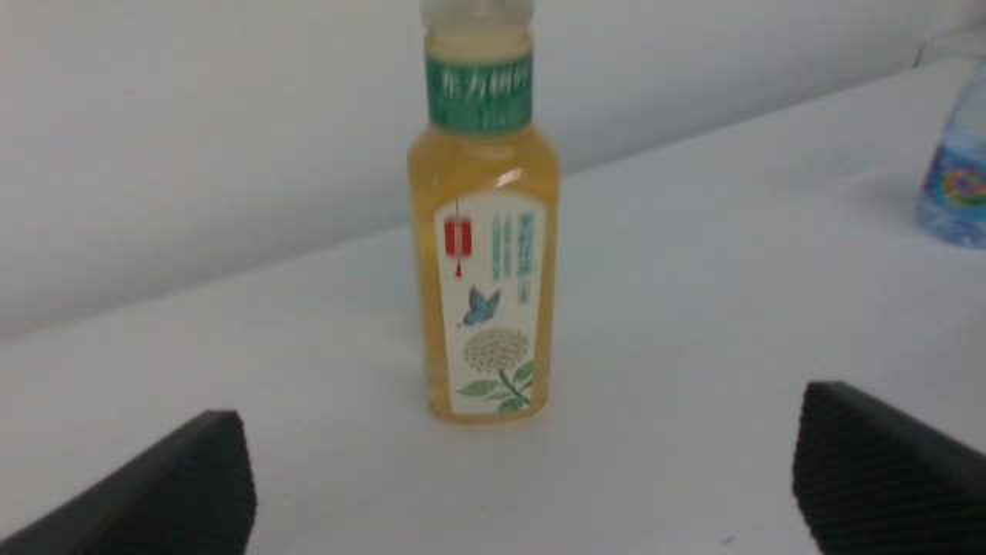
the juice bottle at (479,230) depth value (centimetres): 27.2
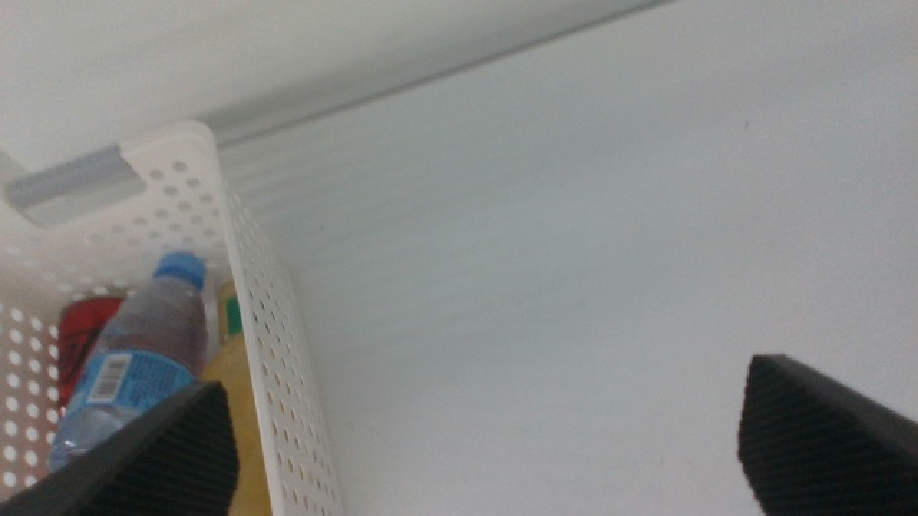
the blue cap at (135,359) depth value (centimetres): 36.7
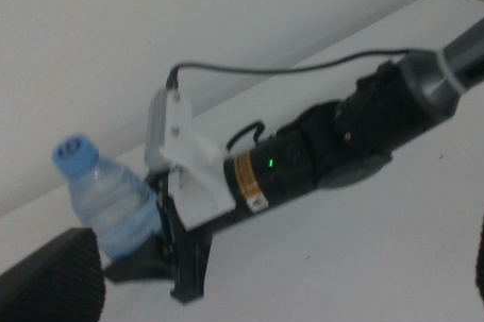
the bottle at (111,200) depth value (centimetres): 37.3
